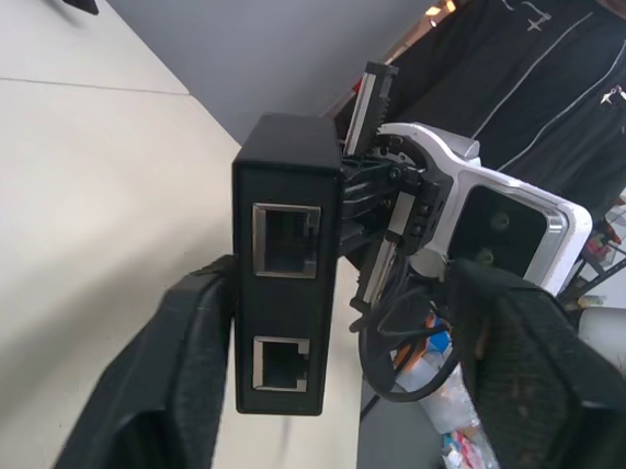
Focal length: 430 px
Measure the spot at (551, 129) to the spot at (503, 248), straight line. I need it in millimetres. 777
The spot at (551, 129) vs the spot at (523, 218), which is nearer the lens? spot at (523, 218)
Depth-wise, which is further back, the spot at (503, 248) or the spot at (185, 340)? spot at (503, 248)
